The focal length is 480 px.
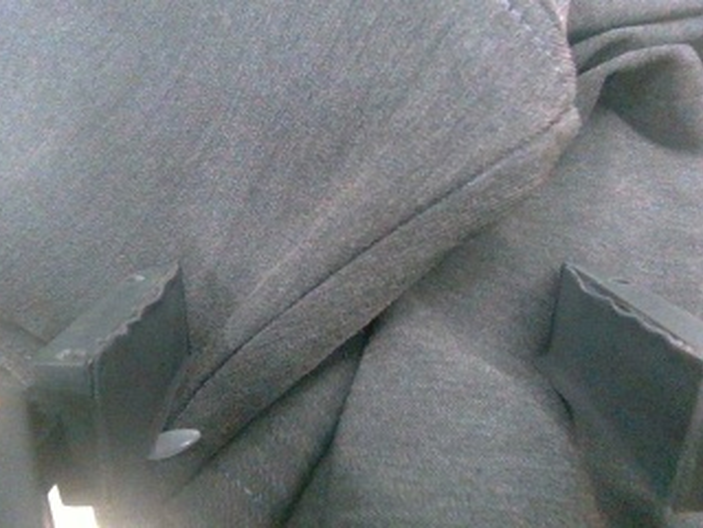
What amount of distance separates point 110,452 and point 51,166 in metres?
0.071

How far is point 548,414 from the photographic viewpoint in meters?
0.083

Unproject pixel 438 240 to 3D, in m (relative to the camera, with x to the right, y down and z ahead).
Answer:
(0.016, -0.004, 0.088)

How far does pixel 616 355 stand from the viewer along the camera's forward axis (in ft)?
0.253

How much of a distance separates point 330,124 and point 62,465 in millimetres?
73

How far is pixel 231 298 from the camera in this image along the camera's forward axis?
0.302 feet

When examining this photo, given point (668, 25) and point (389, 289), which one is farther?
point (668, 25)

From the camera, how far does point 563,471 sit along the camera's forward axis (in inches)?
3.07

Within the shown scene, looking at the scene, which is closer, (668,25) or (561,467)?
(561,467)

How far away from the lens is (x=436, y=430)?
0.266 ft

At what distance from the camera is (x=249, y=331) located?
0.087 metres

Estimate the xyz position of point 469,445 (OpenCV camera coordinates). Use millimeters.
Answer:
(19, 30, 79)

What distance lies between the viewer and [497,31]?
0.287 feet

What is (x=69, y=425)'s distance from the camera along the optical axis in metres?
0.063

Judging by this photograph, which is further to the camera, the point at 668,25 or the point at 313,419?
the point at 668,25

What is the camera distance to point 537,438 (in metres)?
0.080

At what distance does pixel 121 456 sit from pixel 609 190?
0.106 m

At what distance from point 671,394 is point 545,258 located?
34 mm

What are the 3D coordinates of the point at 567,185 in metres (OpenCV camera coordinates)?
(0.047, -0.017, 0.106)

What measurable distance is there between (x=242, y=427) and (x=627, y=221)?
0.286 feet
